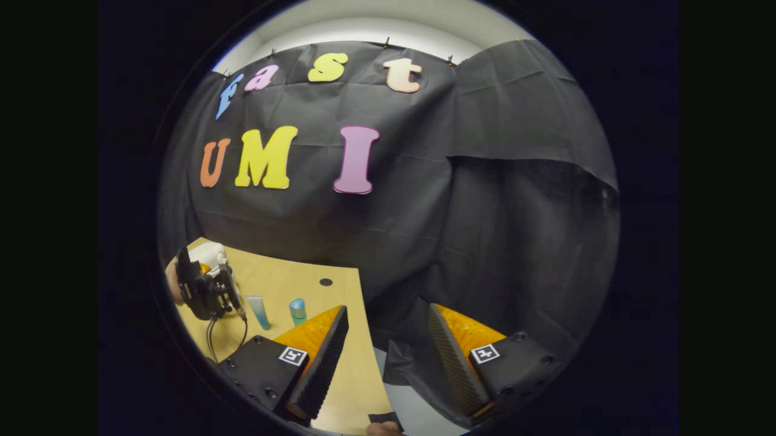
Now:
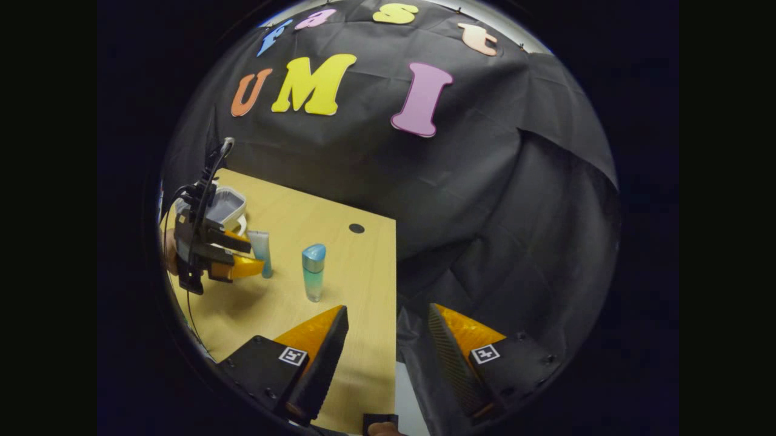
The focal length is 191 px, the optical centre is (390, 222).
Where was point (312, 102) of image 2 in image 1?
[268, 177]
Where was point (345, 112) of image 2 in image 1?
[295, 184]
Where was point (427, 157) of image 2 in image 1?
[371, 209]
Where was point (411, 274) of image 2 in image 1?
[389, 310]
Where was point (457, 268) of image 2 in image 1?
[428, 295]
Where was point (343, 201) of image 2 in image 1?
[310, 261]
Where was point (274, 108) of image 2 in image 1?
[237, 182]
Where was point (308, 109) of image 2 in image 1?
[265, 184]
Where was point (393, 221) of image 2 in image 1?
[355, 270]
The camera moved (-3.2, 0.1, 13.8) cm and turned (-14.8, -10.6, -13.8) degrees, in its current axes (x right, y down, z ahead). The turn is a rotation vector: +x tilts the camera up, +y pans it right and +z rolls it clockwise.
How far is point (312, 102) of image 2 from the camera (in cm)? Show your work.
Match in image 1: (268, 177)
Lens distortion: too large to triangulate
Depth by eye ≈ 55.4 cm
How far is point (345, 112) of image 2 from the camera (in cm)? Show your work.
Match in image 1: (295, 184)
Lens distortion: too large to triangulate
Depth by eye ≈ 58.4 cm
